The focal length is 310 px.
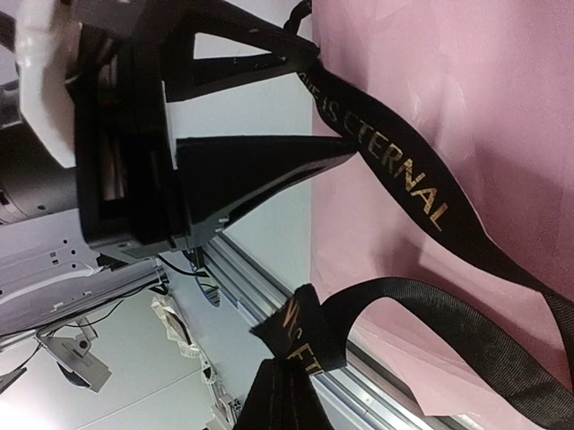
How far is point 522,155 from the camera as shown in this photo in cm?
7.6

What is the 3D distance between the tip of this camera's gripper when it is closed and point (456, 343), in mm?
76

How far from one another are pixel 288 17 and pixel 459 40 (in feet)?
0.45

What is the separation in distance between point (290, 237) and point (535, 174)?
0.21 meters

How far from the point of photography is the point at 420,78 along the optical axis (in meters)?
0.10

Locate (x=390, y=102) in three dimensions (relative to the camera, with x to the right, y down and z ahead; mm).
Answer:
(45, -46, 115)

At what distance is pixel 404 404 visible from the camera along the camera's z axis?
0.661 ft

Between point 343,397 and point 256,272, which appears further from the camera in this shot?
point 256,272

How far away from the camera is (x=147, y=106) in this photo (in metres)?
0.08

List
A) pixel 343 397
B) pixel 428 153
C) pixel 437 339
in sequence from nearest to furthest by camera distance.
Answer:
pixel 428 153 < pixel 437 339 < pixel 343 397

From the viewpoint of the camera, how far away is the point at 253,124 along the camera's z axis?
25.4 cm

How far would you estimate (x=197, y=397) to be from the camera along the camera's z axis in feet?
3.94

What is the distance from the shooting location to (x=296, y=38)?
12.2 cm

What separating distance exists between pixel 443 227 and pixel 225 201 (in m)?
0.07

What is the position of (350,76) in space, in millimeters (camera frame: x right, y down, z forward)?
(31, -62, 126)

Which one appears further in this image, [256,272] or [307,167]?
[256,272]

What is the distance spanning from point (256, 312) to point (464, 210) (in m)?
0.30

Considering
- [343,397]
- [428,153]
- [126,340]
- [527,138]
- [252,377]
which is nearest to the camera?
[527,138]

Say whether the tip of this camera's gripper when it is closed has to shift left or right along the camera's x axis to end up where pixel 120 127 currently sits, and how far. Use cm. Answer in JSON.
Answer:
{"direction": "left", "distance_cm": 4.8}

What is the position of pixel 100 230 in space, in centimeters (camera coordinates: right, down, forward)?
(-4.7, 0.4, 7.2)

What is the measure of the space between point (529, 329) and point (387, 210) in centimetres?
8.4

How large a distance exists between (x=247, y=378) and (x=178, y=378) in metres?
0.88

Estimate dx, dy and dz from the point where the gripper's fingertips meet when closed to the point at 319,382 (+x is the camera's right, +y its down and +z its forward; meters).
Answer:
(0.038, 0.122, 0.193)

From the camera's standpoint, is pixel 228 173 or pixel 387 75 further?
pixel 387 75

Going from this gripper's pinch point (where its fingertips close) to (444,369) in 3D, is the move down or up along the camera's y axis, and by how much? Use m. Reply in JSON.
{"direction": "down", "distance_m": 0.021}

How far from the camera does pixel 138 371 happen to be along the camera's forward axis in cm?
107.4

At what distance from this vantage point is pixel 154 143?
8.4 cm
